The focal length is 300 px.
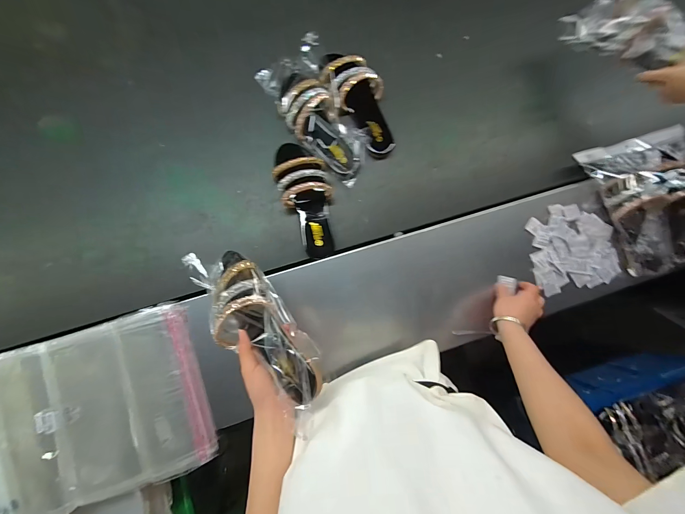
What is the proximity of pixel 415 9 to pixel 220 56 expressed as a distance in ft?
1.56

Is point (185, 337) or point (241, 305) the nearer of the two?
point (241, 305)

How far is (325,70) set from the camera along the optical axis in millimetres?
636

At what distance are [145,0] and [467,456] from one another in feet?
3.14

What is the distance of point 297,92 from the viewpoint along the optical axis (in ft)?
1.99

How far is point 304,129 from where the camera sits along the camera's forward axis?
61.0 cm

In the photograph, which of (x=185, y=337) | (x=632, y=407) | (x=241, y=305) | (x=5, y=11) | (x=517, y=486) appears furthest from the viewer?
(x=632, y=407)

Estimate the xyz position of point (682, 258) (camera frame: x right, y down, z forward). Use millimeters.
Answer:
(705, 2, 629)

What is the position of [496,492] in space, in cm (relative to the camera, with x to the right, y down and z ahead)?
(9.9, 15.1, 19.5)

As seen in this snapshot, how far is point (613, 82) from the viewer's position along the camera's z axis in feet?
2.11

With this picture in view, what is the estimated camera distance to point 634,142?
675 mm

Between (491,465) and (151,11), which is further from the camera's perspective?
(151,11)

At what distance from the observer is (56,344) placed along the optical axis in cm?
51.7

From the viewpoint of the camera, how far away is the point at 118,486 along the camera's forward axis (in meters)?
0.51

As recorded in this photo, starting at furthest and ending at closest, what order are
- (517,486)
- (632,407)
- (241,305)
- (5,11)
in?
(632,407), (5,11), (241,305), (517,486)

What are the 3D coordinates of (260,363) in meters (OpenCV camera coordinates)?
(-0.109, 0.141, 0.404)

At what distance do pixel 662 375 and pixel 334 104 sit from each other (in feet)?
3.84

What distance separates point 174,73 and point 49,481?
80.2 cm

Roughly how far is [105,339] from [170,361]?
0.12 meters

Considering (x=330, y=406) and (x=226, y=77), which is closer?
(x=330, y=406)

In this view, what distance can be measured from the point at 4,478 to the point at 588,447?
833mm

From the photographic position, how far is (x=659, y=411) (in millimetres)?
865

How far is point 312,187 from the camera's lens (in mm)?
569
